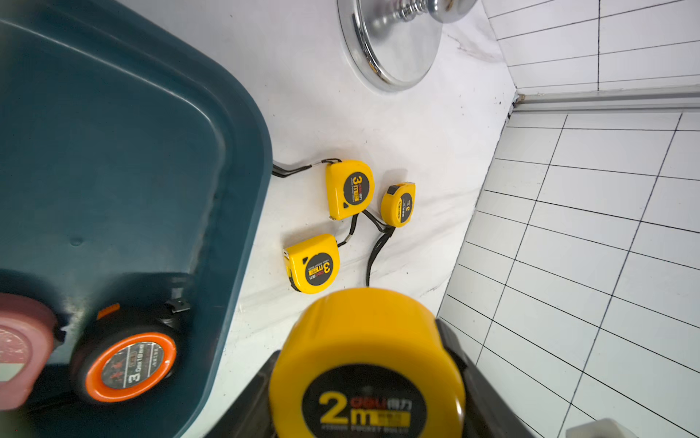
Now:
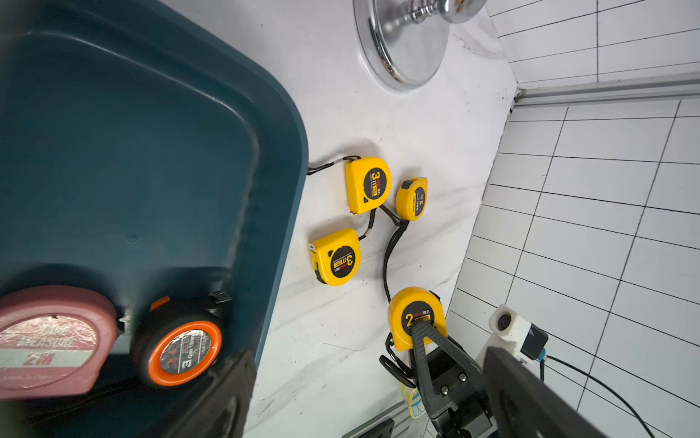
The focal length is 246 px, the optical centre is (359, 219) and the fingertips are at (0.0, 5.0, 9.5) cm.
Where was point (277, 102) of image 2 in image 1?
[236, 100]
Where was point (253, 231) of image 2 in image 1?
[217, 237]
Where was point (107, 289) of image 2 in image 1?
[46, 295]
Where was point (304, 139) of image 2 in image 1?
[267, 139]
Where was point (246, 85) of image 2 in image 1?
[204, 81]
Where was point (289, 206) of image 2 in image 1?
[250, 213]
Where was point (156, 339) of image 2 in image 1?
[97, 352]
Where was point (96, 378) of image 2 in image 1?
[29, 392]
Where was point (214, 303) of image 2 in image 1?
[171, 312]
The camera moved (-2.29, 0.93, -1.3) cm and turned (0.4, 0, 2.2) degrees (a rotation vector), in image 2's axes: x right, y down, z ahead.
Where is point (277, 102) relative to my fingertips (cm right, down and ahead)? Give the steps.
In image 1: (236, 100)
Lens distortion: small
Without the rotation = (236, 100) rotated by (-0.4, 0, -2.2) degrees = (232, 107)
Parallax in x = 232 - 277 = -45 px
Pixels from centre = 232 - 359 = -127 px
Depth = (focal length * move right - pixels from centre * move ahead) / parallax = (246 * (-2.29) - (-127) * (-1.3)) / (-45) = (-563.34 - 165.1) / (-45) = -728.44 / (-45) = 16.2 cm
Right of the camera ~ -5.4 cm
Down from the camera ~ -7.2 cm
Offset = (right, down, depth) - fingertips = (-5.4, -7.2, 16.2) - (0.0, 5.0, 9.5) = (-5.4, -12.2, 6.7) cm
Is that point where the fingertips would close? no
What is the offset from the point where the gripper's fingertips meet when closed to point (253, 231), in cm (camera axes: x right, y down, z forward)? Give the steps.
In image 1: (217, 237)
Lens distortion: small
Without the rotation = (217, 237) rotated by (-0.4, 0, -2.2) degrees = (218, 244)
Parallax in x = 218 - 253 = -35 px
Pixels from centre = 218 - 359 = -141 px
Depth = (focal length * move right - pixels from centre * move ahead) / parallax = (246 * (-2.29) - (-141) * (-1.3)) / (-35) = (-563.34 - 183.3) / (-35) = -746.64 / (-35) = 21.3 cm
Right of the camera = (x - centre x) * depth / focal length = (253 - 359) * 21.3 / 246 = -9.2 cm
Down from the camera = (y - centre y) * depth / focal length = (231 - 219) * 21.3 / 246 = 1.0 cm
Offset = (right, down, depth) - fingertips = (-9.2, 1.0, 21.3) - (0.0, 5.0, 9.5) = (-9.2, -4.0, 11.8) cm
Is that point where the fingertips would close? no
